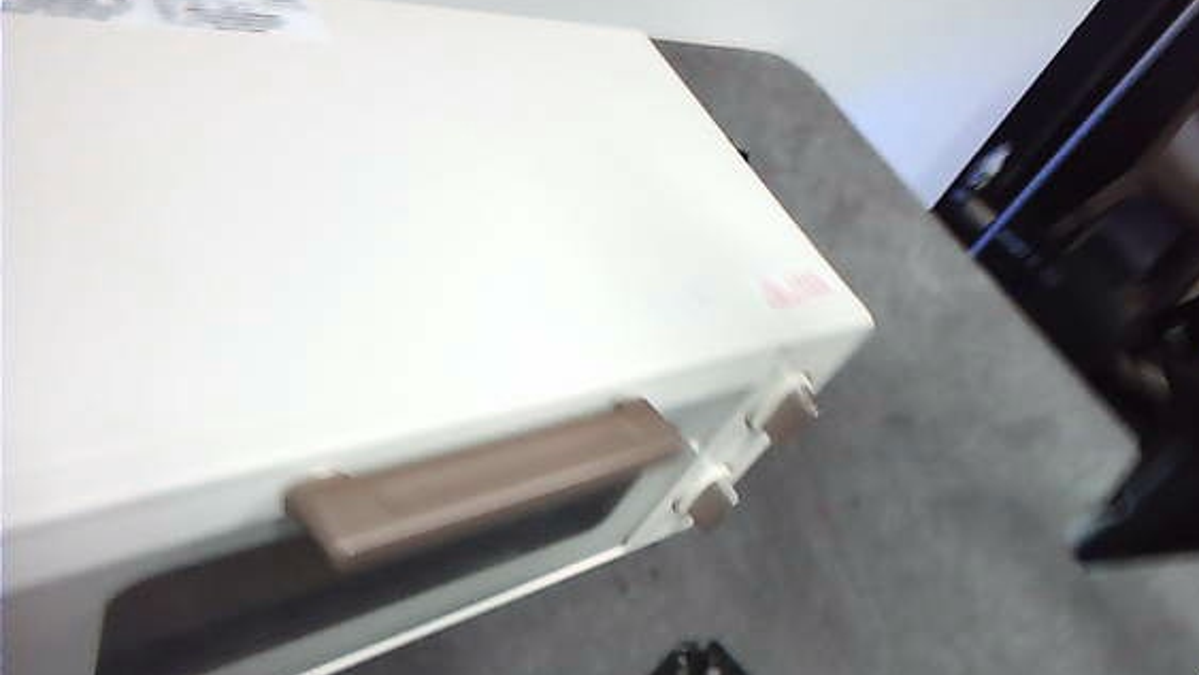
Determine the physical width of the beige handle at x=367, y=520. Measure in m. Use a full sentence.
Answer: The true width of the beige handle at x=367, y=520 is 0.025 metres.
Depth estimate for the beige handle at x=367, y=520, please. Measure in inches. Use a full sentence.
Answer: The beige handle at x=367, y=520 has a depth from the camera of 10.3 inches.
